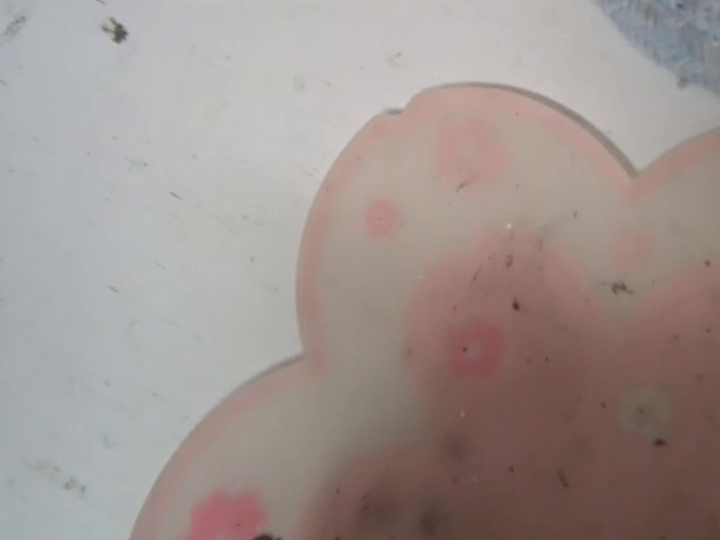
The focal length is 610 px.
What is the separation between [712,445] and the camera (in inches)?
3.67

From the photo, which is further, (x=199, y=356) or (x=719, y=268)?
(x=199, y=356)

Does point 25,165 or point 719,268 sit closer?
point 719,268

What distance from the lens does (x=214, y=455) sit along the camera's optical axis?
0.12m

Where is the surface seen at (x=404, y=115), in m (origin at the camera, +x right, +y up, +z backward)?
(0.010, 0.029, -0.121)

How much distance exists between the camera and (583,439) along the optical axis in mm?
100

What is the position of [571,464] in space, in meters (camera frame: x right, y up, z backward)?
(0.036, -0.031, -0.100)

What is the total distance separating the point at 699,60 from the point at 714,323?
0.156 feet

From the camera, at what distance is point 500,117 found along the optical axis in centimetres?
11.5

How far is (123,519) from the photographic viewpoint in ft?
0.42

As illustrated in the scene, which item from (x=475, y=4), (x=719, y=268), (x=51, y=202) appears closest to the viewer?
(x=719, y=268)

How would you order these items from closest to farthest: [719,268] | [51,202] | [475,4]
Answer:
1. [719,268]
2. [475,4]
3. [51,202]

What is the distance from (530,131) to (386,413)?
56mm

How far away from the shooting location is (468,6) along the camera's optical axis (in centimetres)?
12.2

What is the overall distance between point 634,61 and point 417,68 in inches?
1.74

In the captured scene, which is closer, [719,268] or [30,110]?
[719,268]

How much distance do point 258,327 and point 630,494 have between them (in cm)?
7.3

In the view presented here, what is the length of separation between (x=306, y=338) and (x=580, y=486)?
0.182ft

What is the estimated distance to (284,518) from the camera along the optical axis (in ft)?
0.38

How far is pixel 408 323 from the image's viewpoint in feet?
0.37

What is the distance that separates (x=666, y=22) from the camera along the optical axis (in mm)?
106

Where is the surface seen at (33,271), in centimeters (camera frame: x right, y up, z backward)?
(-6.1, 0.1, -14.2)

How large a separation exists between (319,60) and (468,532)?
0.09m
